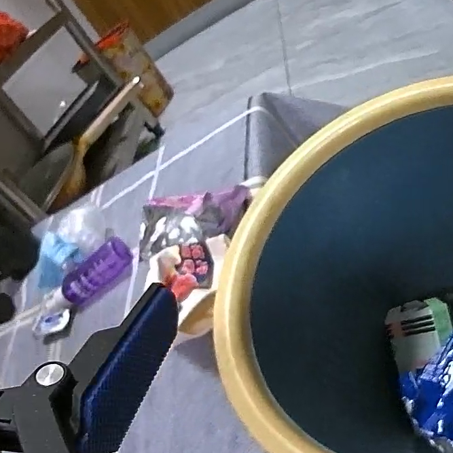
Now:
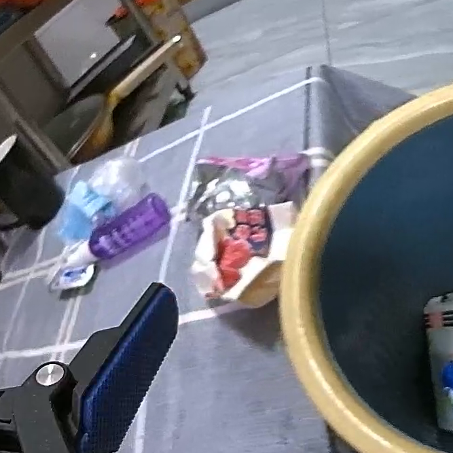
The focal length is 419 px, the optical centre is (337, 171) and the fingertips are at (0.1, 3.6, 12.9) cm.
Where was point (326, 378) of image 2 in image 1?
[258, 405]
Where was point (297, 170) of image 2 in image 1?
[235, 201]
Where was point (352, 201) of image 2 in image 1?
[281, 226]
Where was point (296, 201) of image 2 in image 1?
[230, 232]
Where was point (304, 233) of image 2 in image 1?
[234, 263]
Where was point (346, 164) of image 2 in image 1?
[272, 191]
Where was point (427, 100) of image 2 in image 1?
[349, 118]
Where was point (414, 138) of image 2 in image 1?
[340, 157]
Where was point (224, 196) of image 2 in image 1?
[175, 233]
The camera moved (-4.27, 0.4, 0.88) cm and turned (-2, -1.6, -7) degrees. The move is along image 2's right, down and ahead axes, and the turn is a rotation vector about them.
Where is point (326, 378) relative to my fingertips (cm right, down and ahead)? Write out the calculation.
Match in image 1: (258, 405)
Lens distortion: too large to triangulate
Estimated depth: about 17.3 cm
Right of the camera: about -0.5 cm
Down from the camera: about 9.4 cm
From the fingertips = (right, down, depth) - fingertips = (-0.5, 9.4, 17.3) - (0.1, 3.6, 12.9) = (-0.6, 5.8, 4.4) cm
Is that point where the fingertips would close? no
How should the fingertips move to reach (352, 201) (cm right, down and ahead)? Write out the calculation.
Match in image 1: (281, 226)
Lens distortion: small
Without the rotation = (281, 226) rotated by (2, 1.6, 7) degrees = (288, 205)
Parallax in x = 288 - 352 = -64 px
Pixels from centre = 288 - 337 = -49 px
Depth = (focal length * move right - pixels from centre * move ahead) / parallax = (419 * (-4.27) - (-49) * 0.88) / (-64) = (-1789.13 - (-43.12)) / (-64) = -1746.01 / (-64) = 27.3 cm
Right of the camera = (x - centre x) * depth / focal length = (352 - 337) * 27.3 / 419 = 1.0 cm
Down from the camera = (y - centre y) * depth / focal length = (201 - 171) * 27.3 / 419 = 2.0 cm
From the fingertips = (right, down, depth) - fingertips = (1.0, 2.0, 27.3) - (0.1, 3.6, 12.9) = (0.9, -1.6, 14.4) cm
Is that point where the fingertips would close? no
